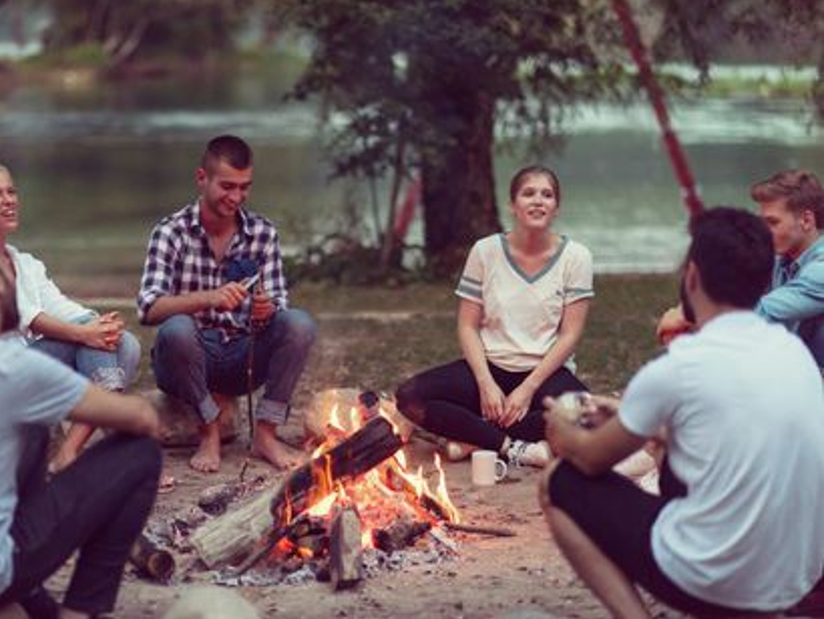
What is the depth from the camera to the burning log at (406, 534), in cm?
610.5
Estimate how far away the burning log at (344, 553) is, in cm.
573.8
